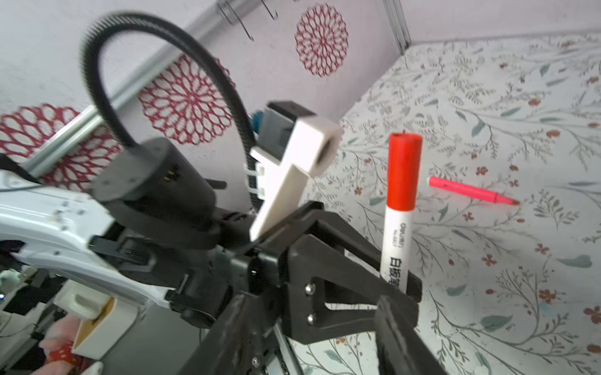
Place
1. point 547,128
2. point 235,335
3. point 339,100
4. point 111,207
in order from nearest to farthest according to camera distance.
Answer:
1. point 235,335
2. point 111,207
3. point 547,128
4. point 339,100

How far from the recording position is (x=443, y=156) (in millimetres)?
430

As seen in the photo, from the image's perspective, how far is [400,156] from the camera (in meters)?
0.128

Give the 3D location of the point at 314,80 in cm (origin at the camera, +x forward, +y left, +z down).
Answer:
(70.0, -4.1, -28.9)

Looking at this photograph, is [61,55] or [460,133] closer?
[460,133]

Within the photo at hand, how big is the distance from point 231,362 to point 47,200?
315 mm

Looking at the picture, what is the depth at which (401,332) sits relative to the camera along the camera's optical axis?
0.248ft

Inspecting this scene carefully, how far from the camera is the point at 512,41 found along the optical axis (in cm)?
49.0

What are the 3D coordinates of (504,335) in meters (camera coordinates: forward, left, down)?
(0.264, -0.214, 0.144)

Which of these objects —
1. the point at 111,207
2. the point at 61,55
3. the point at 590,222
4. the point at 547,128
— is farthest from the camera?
the point at 61,55

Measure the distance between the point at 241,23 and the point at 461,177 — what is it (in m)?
0.515

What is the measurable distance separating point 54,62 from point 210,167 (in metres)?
0.336

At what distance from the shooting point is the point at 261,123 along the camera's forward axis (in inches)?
6.35

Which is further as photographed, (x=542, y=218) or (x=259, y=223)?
(x=542, y=218)

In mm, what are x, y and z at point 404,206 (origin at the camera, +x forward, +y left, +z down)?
(135, -57, 9)

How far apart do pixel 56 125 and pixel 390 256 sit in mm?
652

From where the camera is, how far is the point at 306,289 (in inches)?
6.53

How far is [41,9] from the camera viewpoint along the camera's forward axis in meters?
0.433

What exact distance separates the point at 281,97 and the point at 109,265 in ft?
1.764

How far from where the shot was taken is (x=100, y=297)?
0.648m

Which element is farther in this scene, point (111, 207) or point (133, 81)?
point (133, 81)

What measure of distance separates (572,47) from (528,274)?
411mm

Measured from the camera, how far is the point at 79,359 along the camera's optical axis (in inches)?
25.10
